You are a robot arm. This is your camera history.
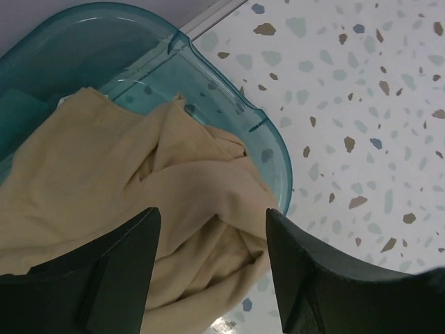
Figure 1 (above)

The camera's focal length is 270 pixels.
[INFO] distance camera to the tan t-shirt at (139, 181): 22 cm.
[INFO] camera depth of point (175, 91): 30 cm.
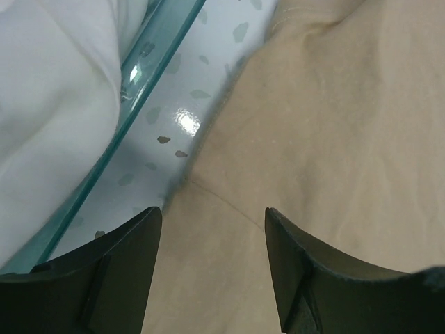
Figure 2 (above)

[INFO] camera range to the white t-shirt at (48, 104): 9 cm.
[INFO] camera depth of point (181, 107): 19 cm.
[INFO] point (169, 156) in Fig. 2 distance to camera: 20 cm.
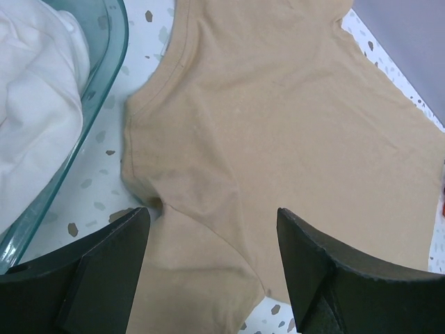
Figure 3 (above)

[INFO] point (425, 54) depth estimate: 54 cm.
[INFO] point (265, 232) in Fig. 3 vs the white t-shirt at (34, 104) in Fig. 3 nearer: The white t-shirt at (34, 104) in Fig. 3.
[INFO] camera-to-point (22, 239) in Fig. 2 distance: 10 cm.
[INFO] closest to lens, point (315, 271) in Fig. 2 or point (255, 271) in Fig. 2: Point (315, 271) in Fig. 2.
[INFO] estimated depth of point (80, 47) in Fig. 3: 23 cm.
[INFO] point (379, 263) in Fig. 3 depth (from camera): 8 cm.
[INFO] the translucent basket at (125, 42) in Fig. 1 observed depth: 24 cm.
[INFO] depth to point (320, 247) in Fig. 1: 9 cm.
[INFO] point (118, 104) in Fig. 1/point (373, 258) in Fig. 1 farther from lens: Point (373, 258) in Fig. 1.
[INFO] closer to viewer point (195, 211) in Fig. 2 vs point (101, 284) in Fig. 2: Point (101, 284) in Fig. 2.
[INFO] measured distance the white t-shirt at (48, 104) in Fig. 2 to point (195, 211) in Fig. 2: 14 cm.
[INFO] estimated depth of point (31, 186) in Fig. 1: 24 cm.
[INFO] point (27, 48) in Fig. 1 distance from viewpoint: 20 cm.
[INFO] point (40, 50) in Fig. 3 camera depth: 20 cm.
